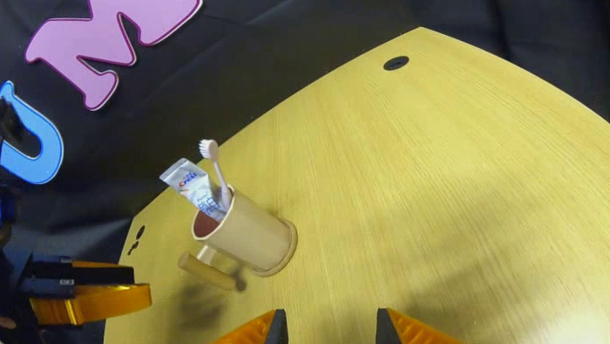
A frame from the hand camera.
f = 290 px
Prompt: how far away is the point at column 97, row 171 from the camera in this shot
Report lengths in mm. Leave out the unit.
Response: 654

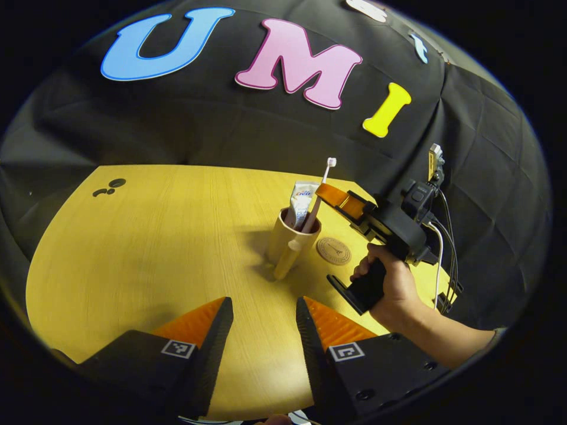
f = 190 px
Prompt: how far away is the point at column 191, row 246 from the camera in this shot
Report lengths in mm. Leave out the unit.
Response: 315

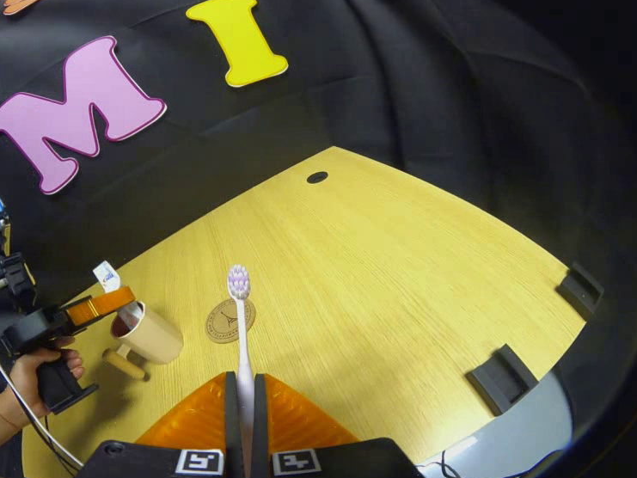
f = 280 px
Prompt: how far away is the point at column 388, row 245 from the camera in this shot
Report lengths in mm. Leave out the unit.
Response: 422

